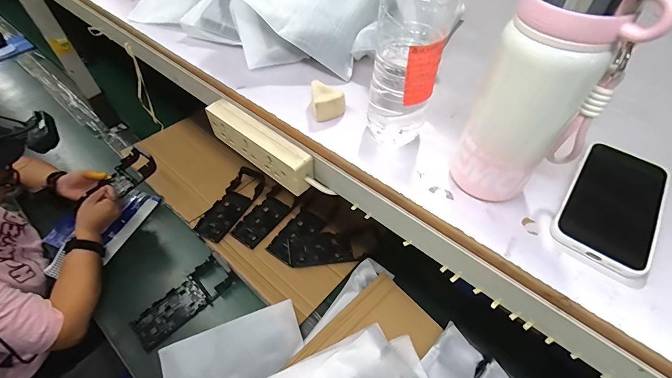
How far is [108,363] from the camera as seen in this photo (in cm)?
126.5

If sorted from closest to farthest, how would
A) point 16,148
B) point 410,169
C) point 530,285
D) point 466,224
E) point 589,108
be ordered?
point 589,108
point 530,285
point 466,224
point 410,169
point 16,148

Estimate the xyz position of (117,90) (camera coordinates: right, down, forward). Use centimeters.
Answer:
(-83.7, -37.6, 126.1)

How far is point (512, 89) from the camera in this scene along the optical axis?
0.820ft

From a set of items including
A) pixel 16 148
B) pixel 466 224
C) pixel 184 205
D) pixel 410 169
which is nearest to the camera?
pixel 466 224

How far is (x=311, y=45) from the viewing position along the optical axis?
0.43 metres

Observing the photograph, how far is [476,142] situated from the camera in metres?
0.29

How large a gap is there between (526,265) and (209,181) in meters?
1.08

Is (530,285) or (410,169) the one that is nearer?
(530,285)

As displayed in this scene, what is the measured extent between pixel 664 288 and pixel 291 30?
0.47m

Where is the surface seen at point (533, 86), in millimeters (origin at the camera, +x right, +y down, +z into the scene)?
(145, -75, 241)

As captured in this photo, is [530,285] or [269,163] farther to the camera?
[269,163]

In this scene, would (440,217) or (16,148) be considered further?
(16,148)

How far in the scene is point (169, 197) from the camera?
3.572ft

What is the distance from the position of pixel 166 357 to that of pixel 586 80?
73.4 centimetres

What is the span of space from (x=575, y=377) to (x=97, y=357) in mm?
1510

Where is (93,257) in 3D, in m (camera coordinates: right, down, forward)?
(-0.537, 0.152, 0.728)

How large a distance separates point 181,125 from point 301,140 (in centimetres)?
87.1

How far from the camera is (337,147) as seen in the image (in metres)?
0.37

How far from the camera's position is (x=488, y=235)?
0.30 metres

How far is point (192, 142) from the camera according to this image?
1.13m

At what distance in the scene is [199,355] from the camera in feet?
2.04

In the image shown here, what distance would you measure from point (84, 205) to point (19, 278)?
18.7 cm
